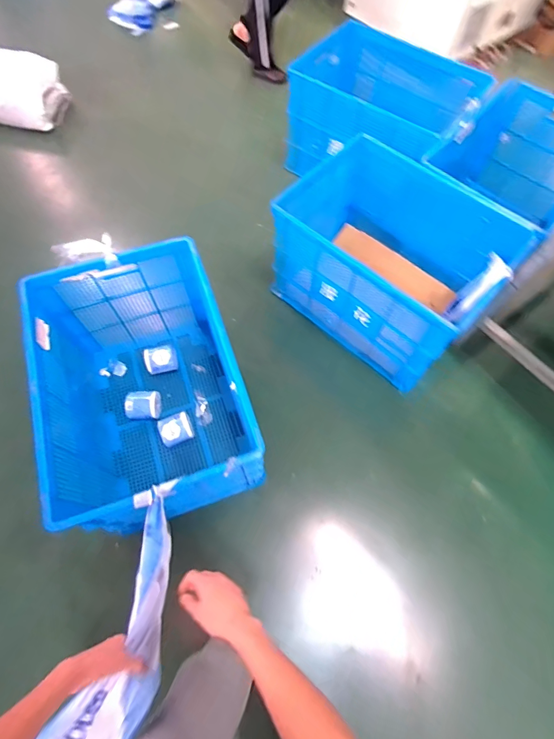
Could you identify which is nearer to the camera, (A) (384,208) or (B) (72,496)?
(B) (72,496)

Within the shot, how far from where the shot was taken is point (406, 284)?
5.733ft

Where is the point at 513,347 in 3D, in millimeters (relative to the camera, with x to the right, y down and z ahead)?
(872, -81, 1401)

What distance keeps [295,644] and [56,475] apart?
3.246ft

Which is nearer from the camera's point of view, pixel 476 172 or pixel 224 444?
pixel 224 444

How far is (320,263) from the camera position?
1.49 metres

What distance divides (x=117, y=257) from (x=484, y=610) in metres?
1.98

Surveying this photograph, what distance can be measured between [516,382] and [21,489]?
1829 mm

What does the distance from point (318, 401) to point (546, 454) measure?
2.877 ft

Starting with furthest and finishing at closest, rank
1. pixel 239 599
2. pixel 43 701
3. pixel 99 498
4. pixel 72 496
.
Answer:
pixel 99 498, pixel 72 496, pixel 239 599, pixel 43 701

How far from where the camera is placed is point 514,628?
1.53 m

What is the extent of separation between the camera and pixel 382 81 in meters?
1.99

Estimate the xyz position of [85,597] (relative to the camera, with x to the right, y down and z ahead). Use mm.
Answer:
(-628, 749, 1246)

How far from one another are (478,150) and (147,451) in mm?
2073

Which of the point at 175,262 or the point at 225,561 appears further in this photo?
the point at 225,561

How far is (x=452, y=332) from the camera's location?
1.21m

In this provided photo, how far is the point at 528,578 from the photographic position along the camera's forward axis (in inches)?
59.31

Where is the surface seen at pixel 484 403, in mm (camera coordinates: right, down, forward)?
(826, 134, 1513)

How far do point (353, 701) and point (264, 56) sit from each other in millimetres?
3129

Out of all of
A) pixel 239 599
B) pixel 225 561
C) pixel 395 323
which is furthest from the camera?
pixel 225 561

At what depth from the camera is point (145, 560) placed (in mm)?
711

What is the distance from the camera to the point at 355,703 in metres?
1.12

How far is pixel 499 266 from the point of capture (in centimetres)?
124.3
